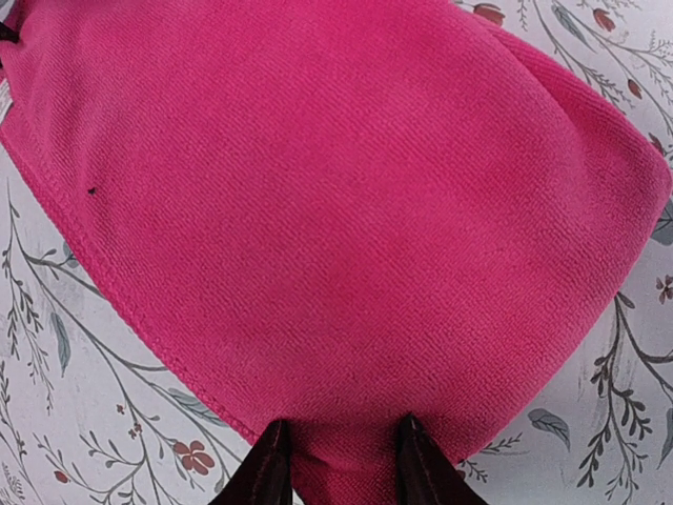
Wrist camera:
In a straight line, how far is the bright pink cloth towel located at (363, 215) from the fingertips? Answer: About 6.2 centimeters straight-line.
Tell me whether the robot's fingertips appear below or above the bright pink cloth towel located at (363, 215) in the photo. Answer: In the photo, the robot's fingertips are below the bright pink cloth towel located at (363, 215).
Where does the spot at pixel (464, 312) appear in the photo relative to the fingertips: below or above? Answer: The spot at pixel (464, 312) appears above the fingertips in the photo.
